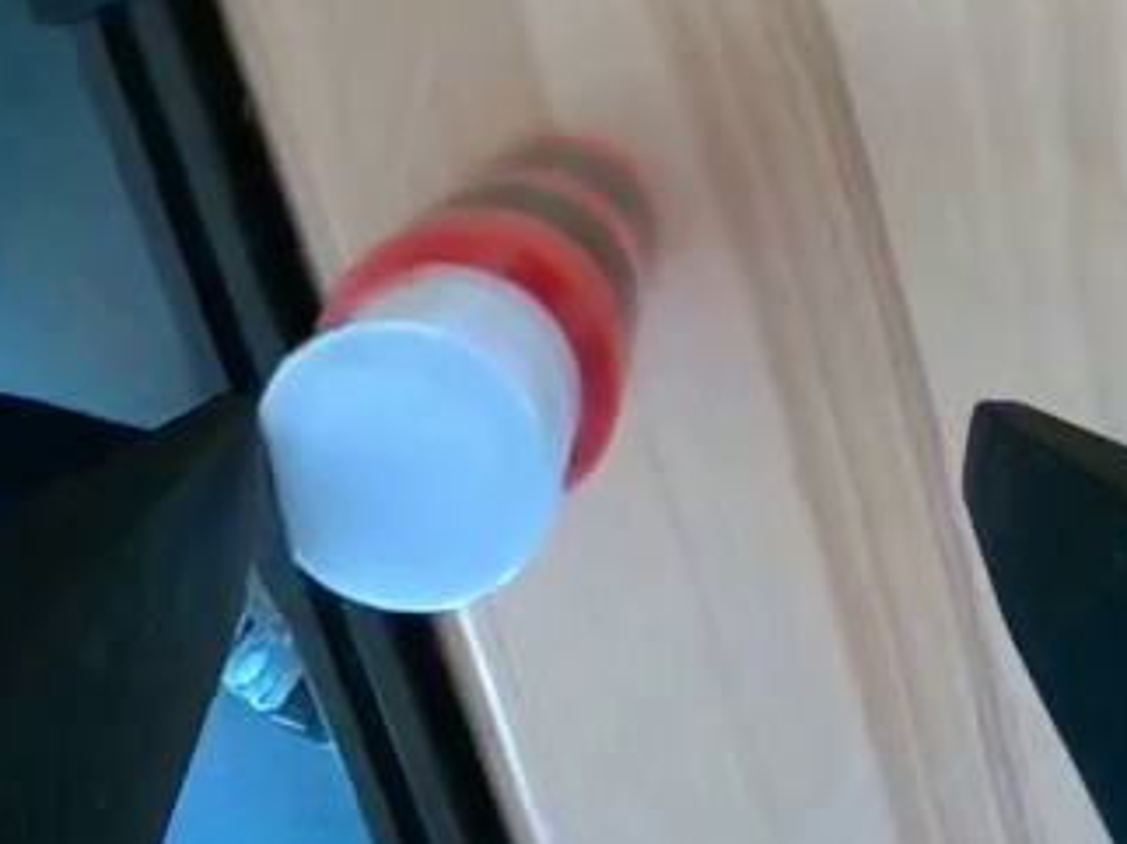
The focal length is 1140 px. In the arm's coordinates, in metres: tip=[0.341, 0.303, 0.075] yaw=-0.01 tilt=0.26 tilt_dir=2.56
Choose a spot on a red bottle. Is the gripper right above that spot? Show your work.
Red bottle: pixel (460, 386)
Spot straight below the gripper: (646, 398)
Gap right in the image ~ -0.013 m
Gap up in the image ~ 0.011 m
Image right, in the arm's axes = (cos(yaw), sin(yaw)) = (cos(-0.01), sin(-0.01)) = (1.000, -0.010)
Image up, in the arm's axes = (-sin(yaw), cos(yaw)) = (0.010, 1.000)
Move = gap right * image right + gap up * image up = -0.013 * (1.000, -0.010) + 0.011 * (0.010, 1.000) = (-0.013, 0.011) m
Target = tip + move = (0.341, 0.303) + (-0.013, 0.011) = (0.328, 0.314) m
Length of the move = sqrt((-0.013)**2 + 0.011**2) = 0.017 m
Lined up (within 0.02 m)? 0.017 < 0.02, so yes
